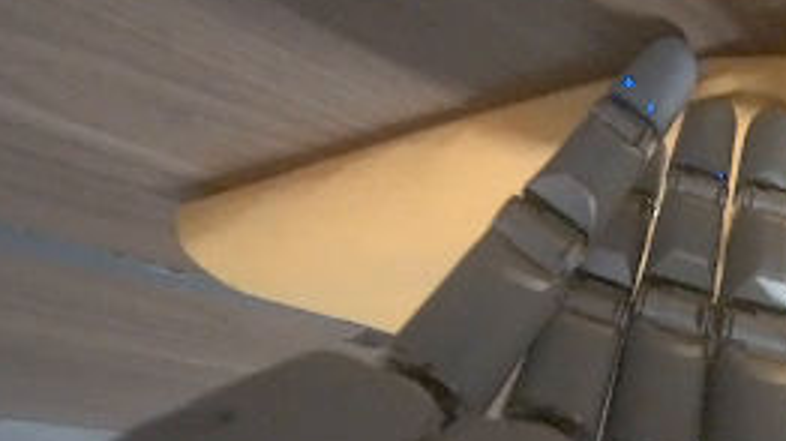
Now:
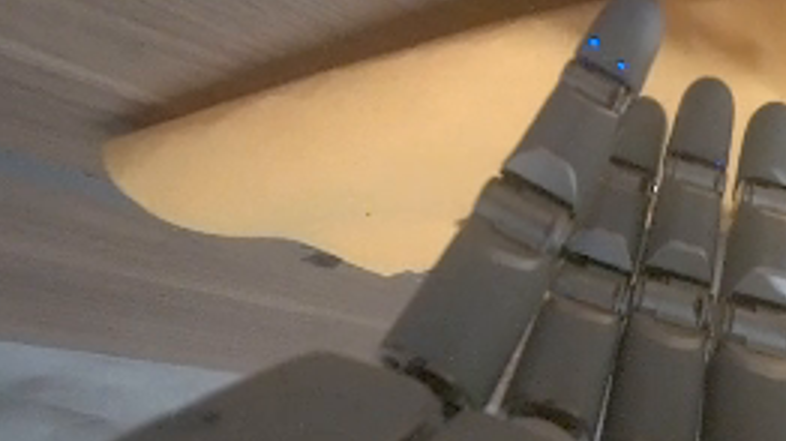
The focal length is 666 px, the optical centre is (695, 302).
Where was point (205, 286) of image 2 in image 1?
hidden
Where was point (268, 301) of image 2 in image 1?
hidden
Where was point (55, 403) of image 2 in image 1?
out of view
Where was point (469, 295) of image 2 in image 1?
on the gripper
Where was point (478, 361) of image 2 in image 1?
on the gripper
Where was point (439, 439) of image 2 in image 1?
on the gripper
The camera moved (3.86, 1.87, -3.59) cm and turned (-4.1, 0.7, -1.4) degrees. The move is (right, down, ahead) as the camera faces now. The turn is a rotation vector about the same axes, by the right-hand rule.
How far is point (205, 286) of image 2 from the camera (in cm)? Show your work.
Match in image 1: hidden, so can't triangulate
Depth ≈ 35.1 cm
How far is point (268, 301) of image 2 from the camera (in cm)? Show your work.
Match in image 1: hidden, so can't triangulate
Depth ≈ 37.6 cm
